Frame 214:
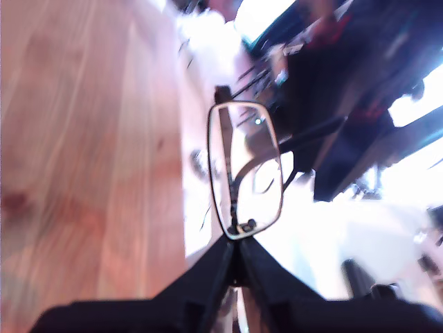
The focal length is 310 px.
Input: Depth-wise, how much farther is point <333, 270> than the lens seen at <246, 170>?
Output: From the viewpoint, point <333, 270> is farther than the lens seen at <246, 170> by approximately 41.9 centimeters.
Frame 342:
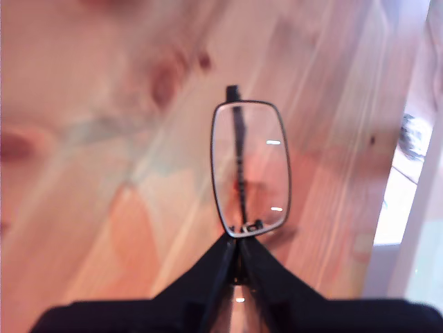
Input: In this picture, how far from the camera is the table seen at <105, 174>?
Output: The table seen at <105, 174> appears at a camera distance of 21.1 centimeters.
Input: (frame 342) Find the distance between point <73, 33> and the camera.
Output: Looking through the camera, point <73, 33> is about 21.7 centimeters away.
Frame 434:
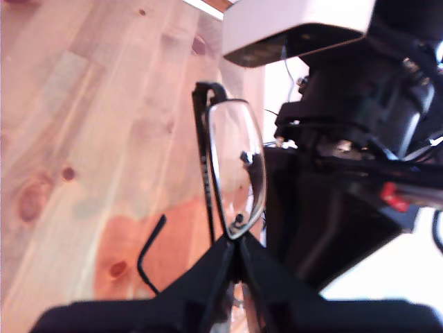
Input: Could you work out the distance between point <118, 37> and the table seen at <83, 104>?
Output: A string stretched from point <118, 37> to the table seen at <83, 104> would measure 12.2 centimeters.
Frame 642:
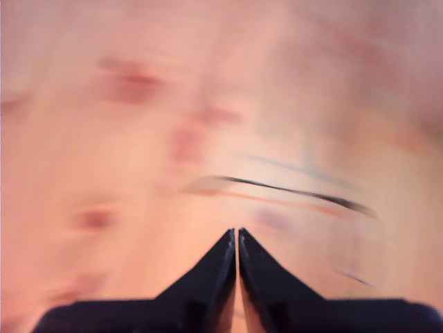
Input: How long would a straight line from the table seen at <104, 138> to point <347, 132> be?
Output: From the table seen at <104, 138> to point <347, 132> it is 24.8 centimeters.
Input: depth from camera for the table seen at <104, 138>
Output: The z-distance from the camera to the table seen at <104, 138> is 32.8 centimeters.
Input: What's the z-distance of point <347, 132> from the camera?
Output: Along the camera's viewing axis, point <347, 132> is 31.0 centimeters out.
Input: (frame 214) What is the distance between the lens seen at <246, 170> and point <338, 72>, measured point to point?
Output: The direct distance between the lens seen at <246, 170> and point <338, 72> works out to 9.5 centimeters.
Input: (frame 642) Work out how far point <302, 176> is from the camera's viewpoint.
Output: The camera sees point <302, 176> at a depth of 29.9 centimeters.
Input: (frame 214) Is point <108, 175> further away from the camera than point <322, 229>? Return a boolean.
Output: False
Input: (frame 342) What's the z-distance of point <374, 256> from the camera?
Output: Seen from the camera, point <374, 256> lies at a depth of 29.9 centimeters.
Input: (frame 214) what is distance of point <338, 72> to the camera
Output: Point <338, 72> has a depth from the camera of 17.4 centimeters.
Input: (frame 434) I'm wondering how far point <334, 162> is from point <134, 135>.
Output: The vector from point <134, 135> to point <334, 162> has a length of 26.1 centimeters.
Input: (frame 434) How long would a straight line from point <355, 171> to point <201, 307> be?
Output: A straight line from point <355, 171> to point <201, 307> would be 10.4 centimeters long.
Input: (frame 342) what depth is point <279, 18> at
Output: Looking through the camera, point <279, 18> is about 29.8 centimeters away.
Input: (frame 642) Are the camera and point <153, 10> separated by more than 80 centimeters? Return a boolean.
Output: False
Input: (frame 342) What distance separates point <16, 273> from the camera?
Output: In camera coordinates, point <16, 273> has a depth of 18.3 centimeters.
